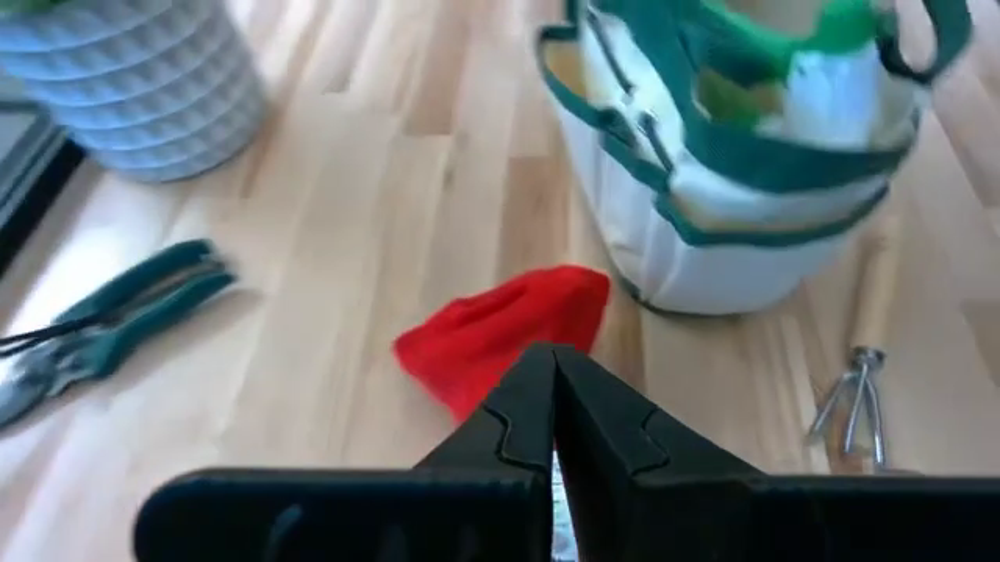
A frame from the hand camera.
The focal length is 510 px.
(1) After rotating the photo 90 degrees counterclockwise, is the red glove lower or higher than the wooden handle near (883, 241)?
Solution: lower
(2) Would pulling the bag near (696, 267) to the left bring it closer to the centre of the photo?
Solution: yes
(3) Moving the center of a region of interest from the green handle near (113, 345) over to the wooden handle near (883, 241), is the horizontal move to the right or left?
Solution: right
(4) If a box is put right beside the red glove on its left-hand side in the picture, is it horizontally closer to the green-handled pruner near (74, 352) than the red glove is?
Solution: yes
(5) To measure how far the green-handled pruner is from the gripper, holding the tape's zero end at the green-handled pruner, which way would the tape run as seen from the camera, left or right?
Solution: right
